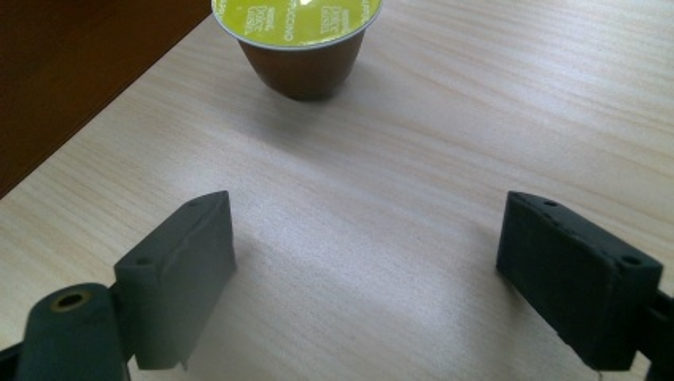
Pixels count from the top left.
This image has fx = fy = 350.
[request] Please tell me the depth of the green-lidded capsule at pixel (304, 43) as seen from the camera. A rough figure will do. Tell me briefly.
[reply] Estimated at 10 centimetres.
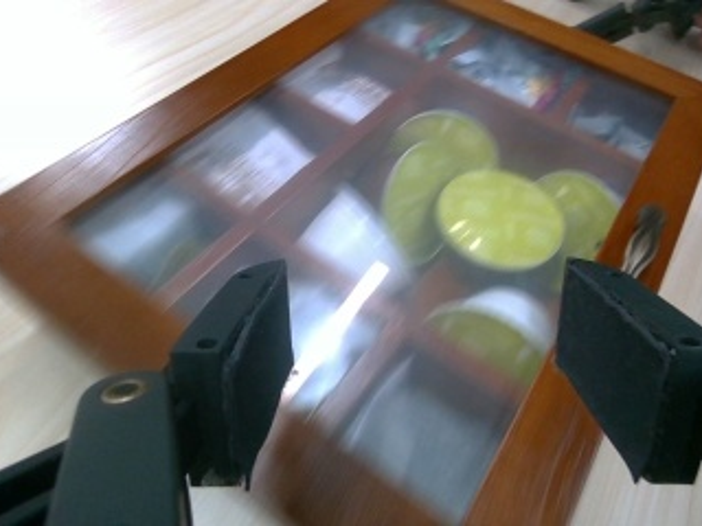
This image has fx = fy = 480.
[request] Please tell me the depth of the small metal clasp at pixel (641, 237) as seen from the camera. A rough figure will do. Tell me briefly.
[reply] Estimated at 17 centimetres.
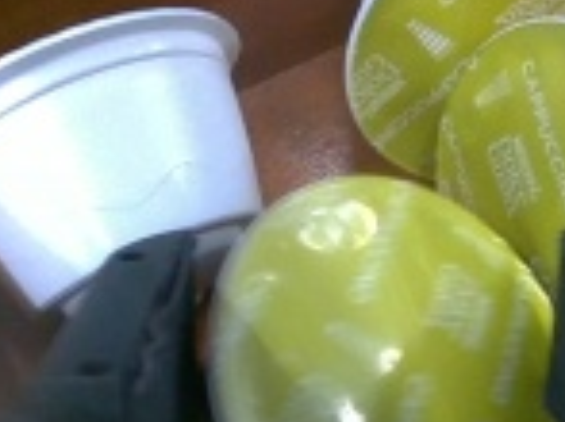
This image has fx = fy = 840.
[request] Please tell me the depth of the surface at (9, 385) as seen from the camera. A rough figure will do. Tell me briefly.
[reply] Estimated at 13 centimetres.
